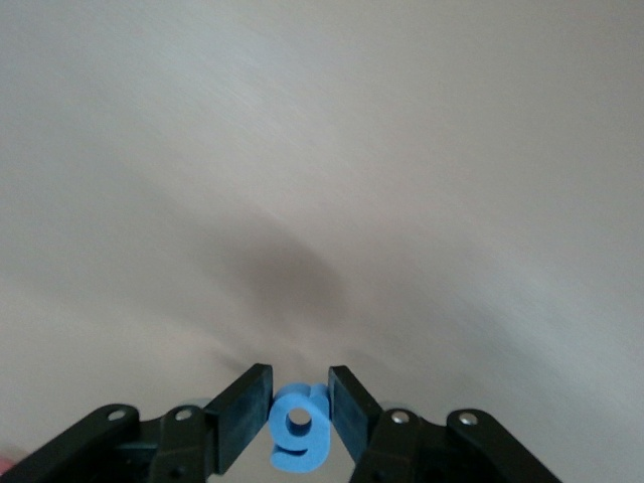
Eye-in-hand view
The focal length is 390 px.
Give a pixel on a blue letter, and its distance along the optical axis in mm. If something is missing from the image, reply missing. (298, 439), 143 millimetres
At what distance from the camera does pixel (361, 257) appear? about 188 millimetres
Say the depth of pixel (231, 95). about 178 millimetres
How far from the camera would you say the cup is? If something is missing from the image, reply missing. missing
